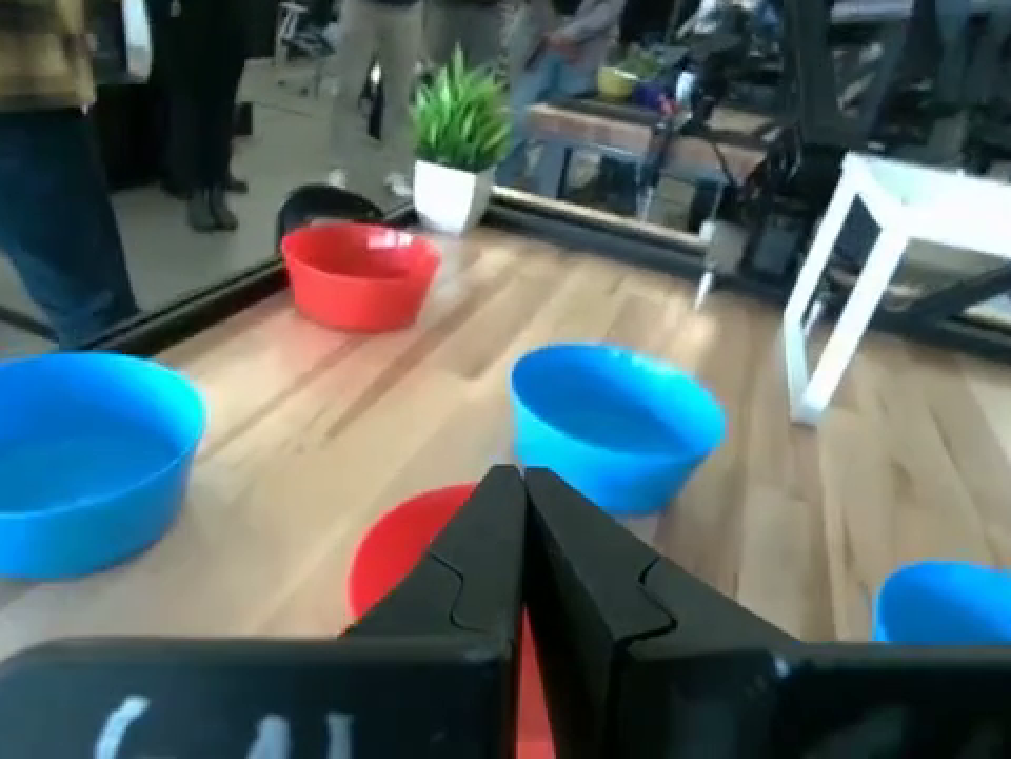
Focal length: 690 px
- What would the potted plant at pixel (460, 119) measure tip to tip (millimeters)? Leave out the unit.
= 183
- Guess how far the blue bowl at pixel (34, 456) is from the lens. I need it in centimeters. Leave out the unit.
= 33.0
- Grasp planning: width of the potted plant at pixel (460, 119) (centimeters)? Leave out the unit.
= 9.7
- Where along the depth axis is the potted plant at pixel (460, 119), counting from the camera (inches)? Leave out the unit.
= 27.2
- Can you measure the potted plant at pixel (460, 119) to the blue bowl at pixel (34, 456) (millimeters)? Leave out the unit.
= 514
